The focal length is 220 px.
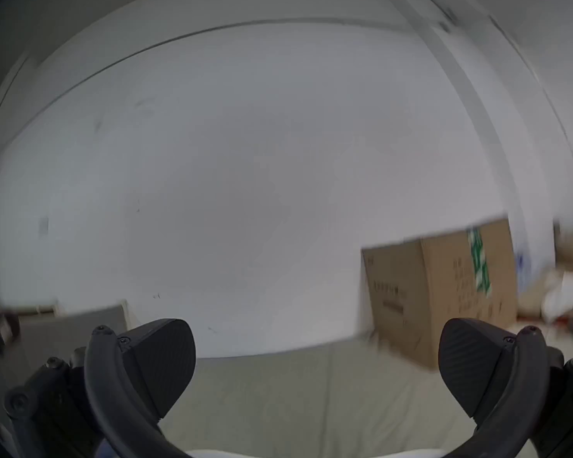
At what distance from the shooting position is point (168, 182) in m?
1.27

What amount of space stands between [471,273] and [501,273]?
8.37 inches

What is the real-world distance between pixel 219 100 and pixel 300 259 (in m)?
1.24

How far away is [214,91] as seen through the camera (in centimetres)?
138.6

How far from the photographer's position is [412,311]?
67.8 centimetres

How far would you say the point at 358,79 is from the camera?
142.4 centimetres

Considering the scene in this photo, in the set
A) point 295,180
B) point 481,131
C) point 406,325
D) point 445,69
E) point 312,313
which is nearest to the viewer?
point 406,325

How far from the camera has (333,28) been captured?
5.055 ft

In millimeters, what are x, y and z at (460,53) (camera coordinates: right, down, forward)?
(2093, -2202, 1515)

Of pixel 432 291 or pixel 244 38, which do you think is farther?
pixel 244 38

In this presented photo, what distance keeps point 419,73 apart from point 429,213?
1424mm

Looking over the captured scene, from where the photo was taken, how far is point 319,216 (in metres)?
1.27

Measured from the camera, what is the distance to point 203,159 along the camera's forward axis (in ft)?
4.26

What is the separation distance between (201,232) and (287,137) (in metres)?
0.79

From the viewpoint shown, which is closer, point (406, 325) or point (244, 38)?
point (406, 325)

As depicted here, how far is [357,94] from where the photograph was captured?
4.595 feet

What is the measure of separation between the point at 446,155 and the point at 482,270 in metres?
1.15

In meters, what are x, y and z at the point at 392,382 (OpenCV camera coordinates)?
(0.376, 0.591, 0.632)

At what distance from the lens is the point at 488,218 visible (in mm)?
1284

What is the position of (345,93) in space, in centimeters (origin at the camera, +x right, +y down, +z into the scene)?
(41.5, -102.0, 140.2)

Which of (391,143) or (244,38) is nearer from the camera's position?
(391,143)

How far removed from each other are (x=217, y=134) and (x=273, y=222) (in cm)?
69.9

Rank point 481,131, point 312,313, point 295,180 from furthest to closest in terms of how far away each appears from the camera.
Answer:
point 481,131 > point 295,180 > point 312,313
